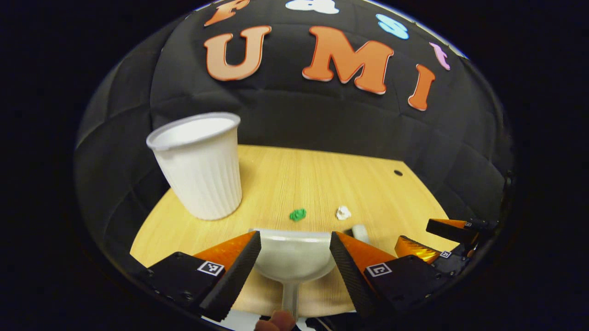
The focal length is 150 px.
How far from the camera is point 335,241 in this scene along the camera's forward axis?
4.63 inches

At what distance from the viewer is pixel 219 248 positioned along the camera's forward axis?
0.287ft

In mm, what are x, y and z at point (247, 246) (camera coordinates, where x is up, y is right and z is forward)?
(-72, -38, 98)

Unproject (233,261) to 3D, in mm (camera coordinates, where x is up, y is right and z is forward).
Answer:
(-70, -39, 71)

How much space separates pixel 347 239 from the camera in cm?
10.8

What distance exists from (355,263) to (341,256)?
0.024m

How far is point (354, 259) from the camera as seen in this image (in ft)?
0.250

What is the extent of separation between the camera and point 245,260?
0.272 feet

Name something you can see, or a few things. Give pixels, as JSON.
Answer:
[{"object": "wooden desktop", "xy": [298, 179]}, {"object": "white ribbed cup", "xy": [197, 165]}, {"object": "white dustpan", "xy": [295, 262]}]

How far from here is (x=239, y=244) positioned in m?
0.100

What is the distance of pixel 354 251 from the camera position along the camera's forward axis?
0.087m

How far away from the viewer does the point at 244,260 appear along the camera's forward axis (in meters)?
0.081
